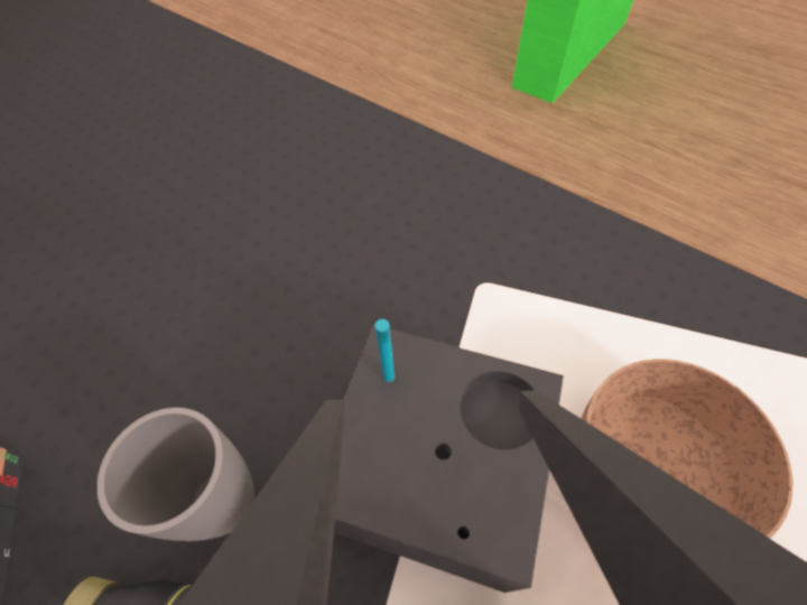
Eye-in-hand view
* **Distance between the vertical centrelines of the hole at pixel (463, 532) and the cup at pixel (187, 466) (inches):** 5.8
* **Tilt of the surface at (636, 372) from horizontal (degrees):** 87
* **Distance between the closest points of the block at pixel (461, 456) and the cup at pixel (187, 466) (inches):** 1.5
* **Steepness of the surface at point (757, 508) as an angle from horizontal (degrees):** 82
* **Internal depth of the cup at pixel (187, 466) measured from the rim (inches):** 3.3
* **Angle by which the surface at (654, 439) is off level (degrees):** 0
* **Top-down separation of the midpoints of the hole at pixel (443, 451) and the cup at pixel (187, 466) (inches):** 5.4
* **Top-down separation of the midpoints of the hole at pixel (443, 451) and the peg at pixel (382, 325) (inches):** 2.0
